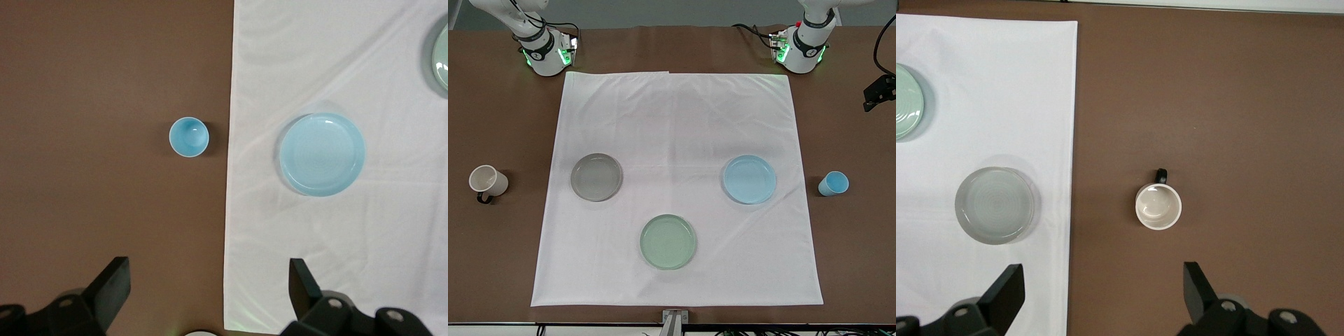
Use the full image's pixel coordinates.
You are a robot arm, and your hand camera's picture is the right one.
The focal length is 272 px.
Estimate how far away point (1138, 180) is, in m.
0.64
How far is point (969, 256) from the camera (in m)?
0.65
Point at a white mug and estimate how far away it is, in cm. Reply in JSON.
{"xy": [1159, 207], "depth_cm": 62.6}
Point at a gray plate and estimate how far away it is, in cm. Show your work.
Location: (994, 204)
Opposite edges: (955, 205), (1035, 205)
Span in the image = 1035 - 955 = 80 px
Actual span ≈ 19.2 cm
Depth = focal length × actual span / span in the image = 272 × 19.2 / 80 = 65.3 cm
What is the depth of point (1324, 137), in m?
0.62
